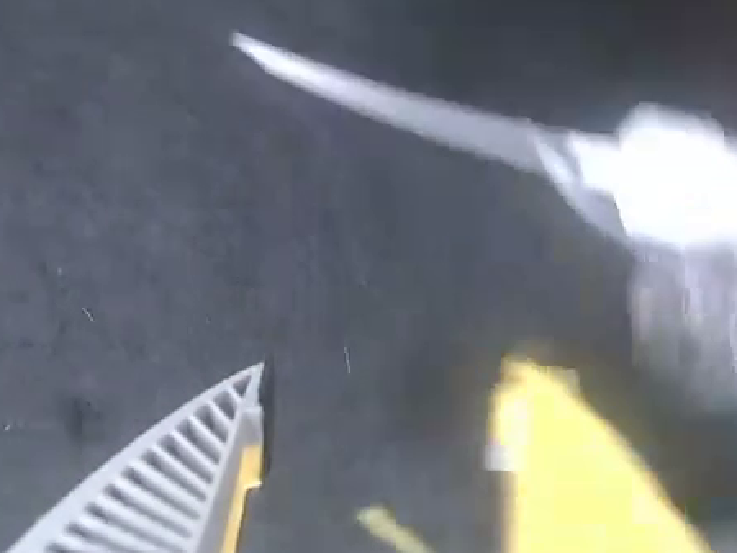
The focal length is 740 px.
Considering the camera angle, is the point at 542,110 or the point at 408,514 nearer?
the point at 542,110

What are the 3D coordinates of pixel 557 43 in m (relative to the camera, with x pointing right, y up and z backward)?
(0.044, 0.055, -0.176)

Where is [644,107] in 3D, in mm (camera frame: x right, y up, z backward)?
(67, 41, -182)

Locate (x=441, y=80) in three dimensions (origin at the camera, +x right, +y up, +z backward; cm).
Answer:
(1.7, 4.7, -17.9)

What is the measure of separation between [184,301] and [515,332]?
0.300ft

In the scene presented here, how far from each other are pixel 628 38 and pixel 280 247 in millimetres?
98

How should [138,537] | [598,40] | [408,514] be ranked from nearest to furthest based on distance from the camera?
[138,537] < [598,40] < [408,514]

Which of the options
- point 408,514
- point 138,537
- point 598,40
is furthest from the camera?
point 408,514

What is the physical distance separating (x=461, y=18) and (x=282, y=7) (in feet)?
0.135

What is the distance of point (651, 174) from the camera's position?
189 millimetres

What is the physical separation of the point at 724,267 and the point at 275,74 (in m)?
0.126

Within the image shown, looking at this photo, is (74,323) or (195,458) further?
(74,323)

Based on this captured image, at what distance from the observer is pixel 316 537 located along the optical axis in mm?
238

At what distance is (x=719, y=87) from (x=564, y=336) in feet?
0.241

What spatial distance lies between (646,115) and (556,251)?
40mm

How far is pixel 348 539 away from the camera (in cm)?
23.9

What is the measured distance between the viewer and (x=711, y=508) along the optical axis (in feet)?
0.772

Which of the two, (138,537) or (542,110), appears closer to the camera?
(138,537)

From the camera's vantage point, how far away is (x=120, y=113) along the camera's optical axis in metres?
0.180

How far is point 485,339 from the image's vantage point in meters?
0.208

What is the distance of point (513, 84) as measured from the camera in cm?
17.9

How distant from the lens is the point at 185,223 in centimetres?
19.2

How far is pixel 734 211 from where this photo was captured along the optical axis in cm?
19.3
